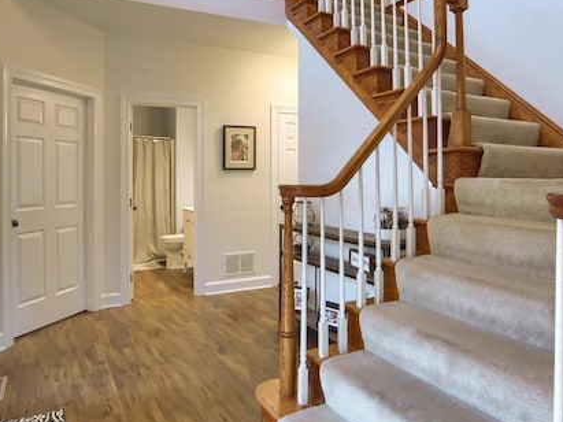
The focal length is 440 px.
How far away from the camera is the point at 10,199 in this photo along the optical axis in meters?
3.20

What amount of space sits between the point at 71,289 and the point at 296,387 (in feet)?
8.50

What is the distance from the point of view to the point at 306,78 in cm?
367

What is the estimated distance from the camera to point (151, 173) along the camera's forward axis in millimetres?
6099

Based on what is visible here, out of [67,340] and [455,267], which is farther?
[67,340]

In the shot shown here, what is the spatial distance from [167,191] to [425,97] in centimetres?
452

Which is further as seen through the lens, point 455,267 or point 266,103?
point 266,103

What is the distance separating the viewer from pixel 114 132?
13.3 feet

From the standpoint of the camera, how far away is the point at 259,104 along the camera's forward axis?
4794 mm

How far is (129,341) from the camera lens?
329 centimetres

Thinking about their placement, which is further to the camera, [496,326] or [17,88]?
[17,88]

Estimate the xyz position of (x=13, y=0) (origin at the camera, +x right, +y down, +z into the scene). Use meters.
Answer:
(-1.95, -1.53, 3.01)

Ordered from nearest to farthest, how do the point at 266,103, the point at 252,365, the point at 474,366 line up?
the point at 474,366
the point at 252,365
the point at 266,103

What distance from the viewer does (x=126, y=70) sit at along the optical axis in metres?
4.08

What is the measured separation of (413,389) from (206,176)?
3250mm

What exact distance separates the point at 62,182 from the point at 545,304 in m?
3.54

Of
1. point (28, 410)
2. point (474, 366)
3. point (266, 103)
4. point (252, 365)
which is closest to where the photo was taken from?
point (474, 366)

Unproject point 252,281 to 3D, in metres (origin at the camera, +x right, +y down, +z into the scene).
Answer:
(-0.32, 0.76, 4.84)

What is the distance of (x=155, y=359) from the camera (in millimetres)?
2989

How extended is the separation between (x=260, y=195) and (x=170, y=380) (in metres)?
2.49

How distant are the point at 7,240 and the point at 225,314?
185 cm

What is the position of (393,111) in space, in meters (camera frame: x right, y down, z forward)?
(0.57, -0.51, 2.22)

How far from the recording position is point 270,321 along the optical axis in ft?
12.4
